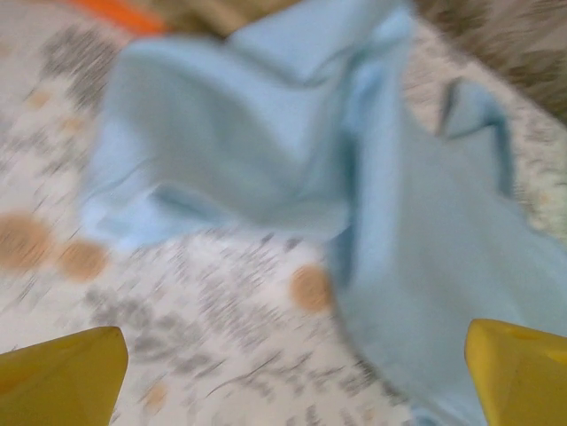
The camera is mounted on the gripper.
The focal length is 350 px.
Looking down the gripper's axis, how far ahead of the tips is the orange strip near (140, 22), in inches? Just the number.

9.3

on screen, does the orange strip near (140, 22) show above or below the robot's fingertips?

above

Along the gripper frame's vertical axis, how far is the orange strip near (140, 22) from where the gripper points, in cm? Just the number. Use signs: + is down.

-8.9

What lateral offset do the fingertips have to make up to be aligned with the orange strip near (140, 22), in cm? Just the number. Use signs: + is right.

-11.8

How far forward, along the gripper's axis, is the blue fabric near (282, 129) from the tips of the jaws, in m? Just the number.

0.189

